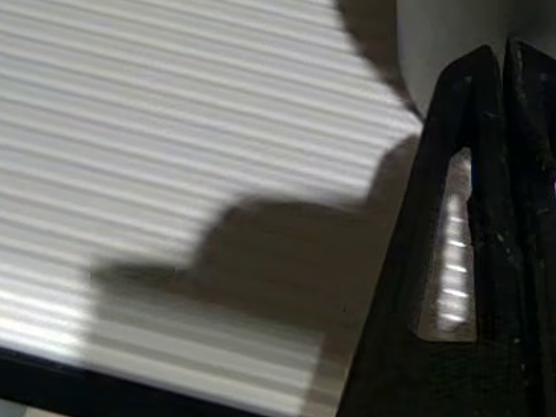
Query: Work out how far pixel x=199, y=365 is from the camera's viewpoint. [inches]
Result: About 6.8 in.
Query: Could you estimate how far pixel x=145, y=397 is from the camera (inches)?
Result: About 6.8 in.
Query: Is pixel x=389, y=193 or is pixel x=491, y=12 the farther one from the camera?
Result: Pixel x=389, y=193.
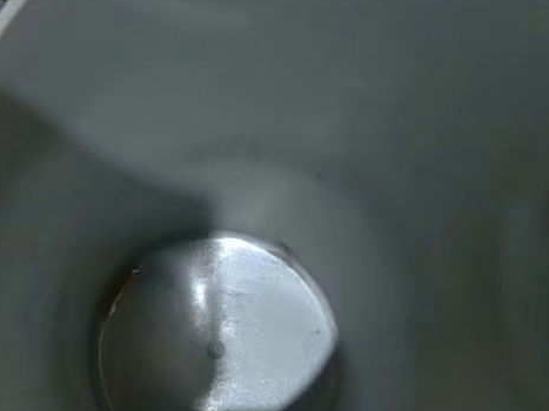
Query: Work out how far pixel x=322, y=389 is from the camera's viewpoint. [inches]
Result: About 4.4 in.
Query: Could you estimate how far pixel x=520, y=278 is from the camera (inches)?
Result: About 3.1 in.
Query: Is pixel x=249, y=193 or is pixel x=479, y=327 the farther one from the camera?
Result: Pixel x=249, y=193.
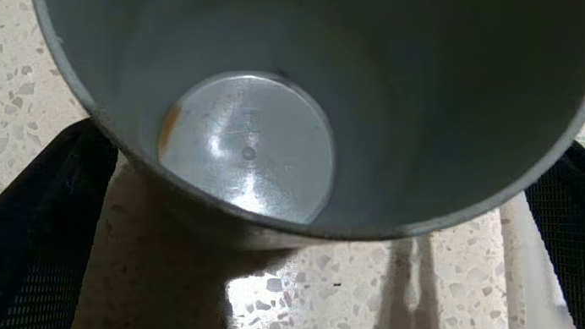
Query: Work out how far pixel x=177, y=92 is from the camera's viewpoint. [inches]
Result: About 6.6 in.
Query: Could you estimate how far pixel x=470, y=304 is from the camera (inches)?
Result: About 6.9 in.
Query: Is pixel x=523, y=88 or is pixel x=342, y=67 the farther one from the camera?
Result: Pixel x=342, y=67.
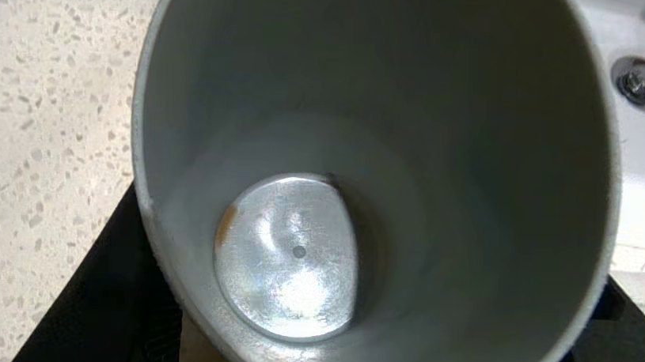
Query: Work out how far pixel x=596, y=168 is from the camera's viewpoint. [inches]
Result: About 3.4 in.
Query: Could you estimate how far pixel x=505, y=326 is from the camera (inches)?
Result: About 3.6 in.
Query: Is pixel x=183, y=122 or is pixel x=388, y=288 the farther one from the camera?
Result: Pixel x=388, y=288.
